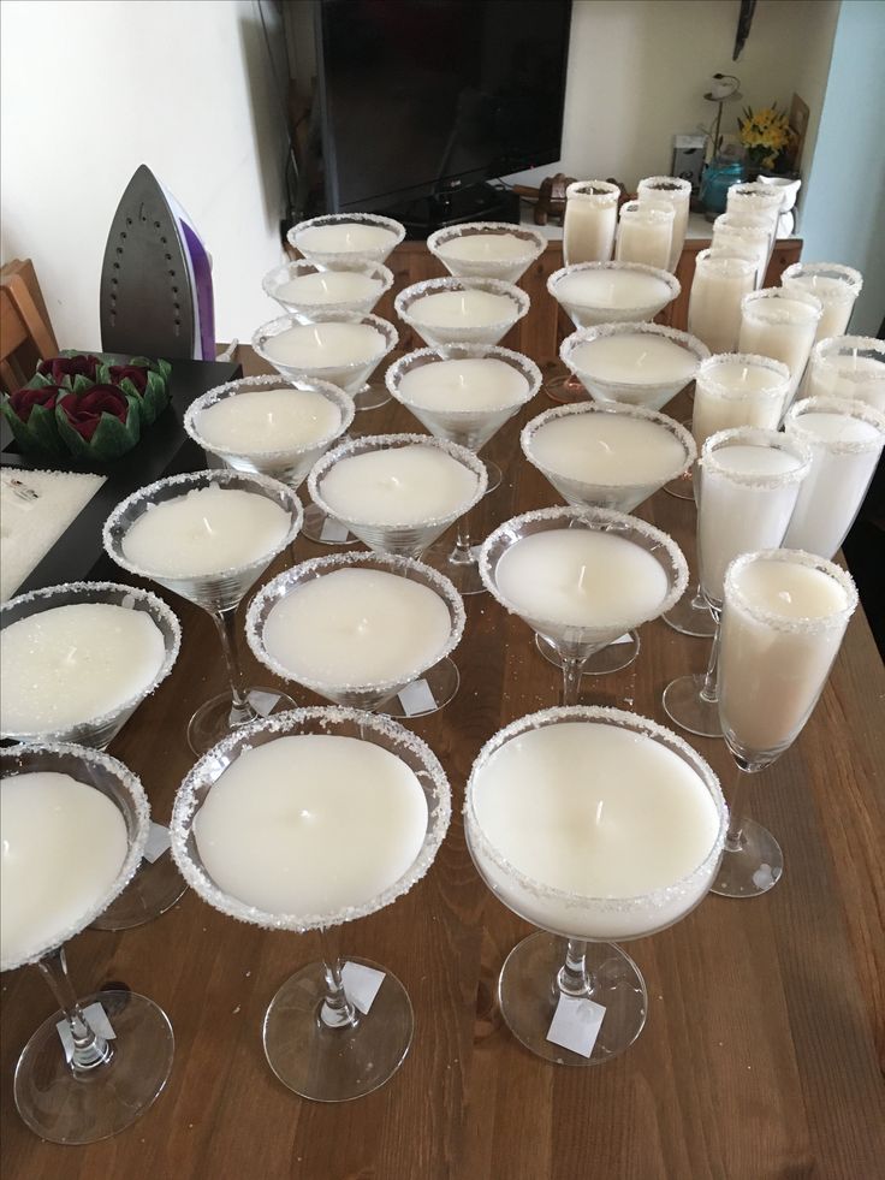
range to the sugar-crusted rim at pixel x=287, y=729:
55 cm
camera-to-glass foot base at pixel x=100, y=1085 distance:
55 cm
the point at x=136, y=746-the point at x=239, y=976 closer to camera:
The point at x=239, y=976
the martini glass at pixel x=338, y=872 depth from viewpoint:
51 cm
